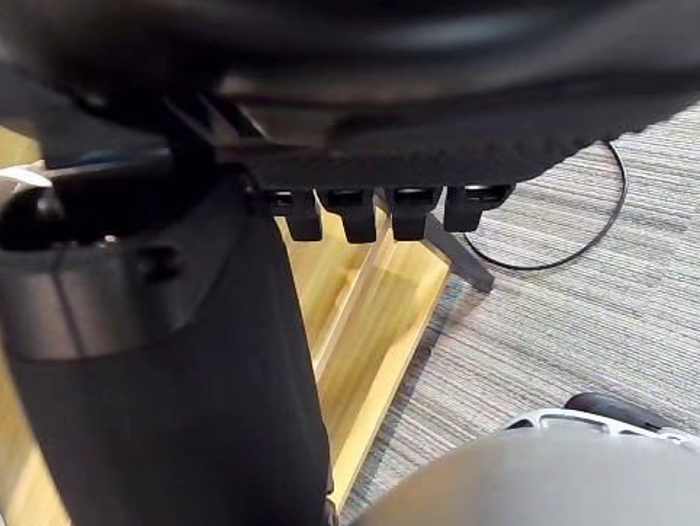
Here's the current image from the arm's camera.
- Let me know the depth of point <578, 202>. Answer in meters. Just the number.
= 0.593
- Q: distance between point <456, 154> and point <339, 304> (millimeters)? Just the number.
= 354
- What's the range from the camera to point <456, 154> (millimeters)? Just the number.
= 65
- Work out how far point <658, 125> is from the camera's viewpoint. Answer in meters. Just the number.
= 0.569
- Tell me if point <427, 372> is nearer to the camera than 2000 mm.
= yes
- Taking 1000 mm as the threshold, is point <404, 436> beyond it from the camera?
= no
